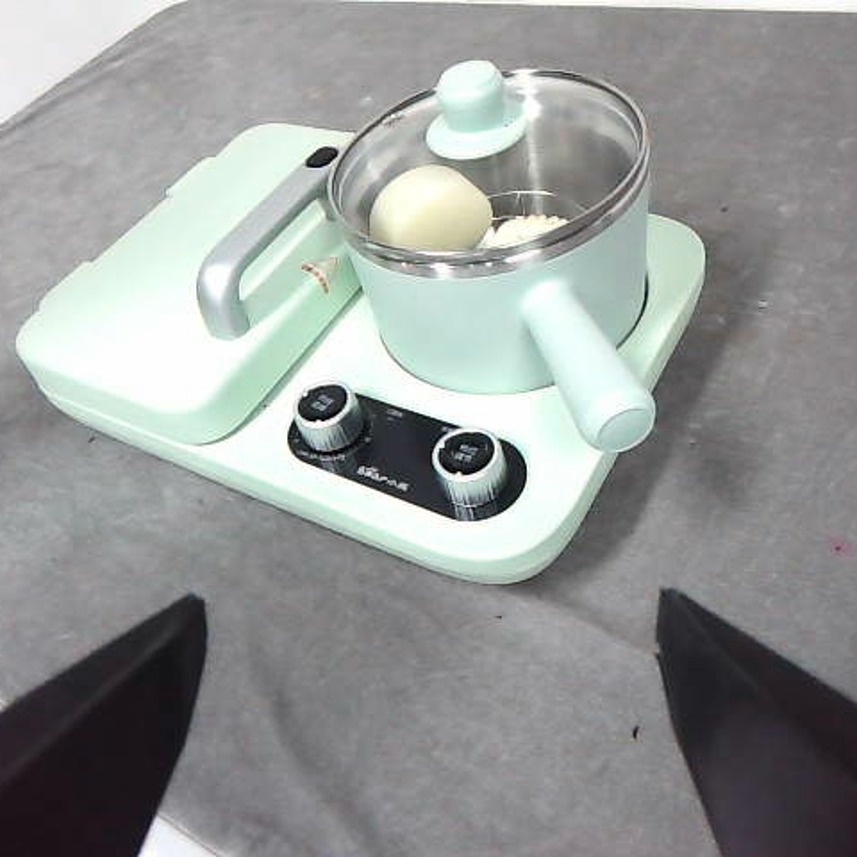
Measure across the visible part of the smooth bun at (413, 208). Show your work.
True size ≈ 6.3 cm
Endpoints: (372, 208), (491, 208)
Size in the image = 491 − 372 = 119 px
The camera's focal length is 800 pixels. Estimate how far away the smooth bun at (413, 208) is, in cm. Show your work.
Depth = focal length × true size ÷ size in the image = 800 × 6.3 ÷ 119 = 42.4 cm
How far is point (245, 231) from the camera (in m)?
0.431
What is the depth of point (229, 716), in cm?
39.0
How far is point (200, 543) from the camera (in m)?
0.464
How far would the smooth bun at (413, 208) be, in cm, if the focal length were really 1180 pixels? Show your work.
Depth = focal length × true size ÷ size in the image = 1180 × 6.3 ÷ 119 = 62.5 cm
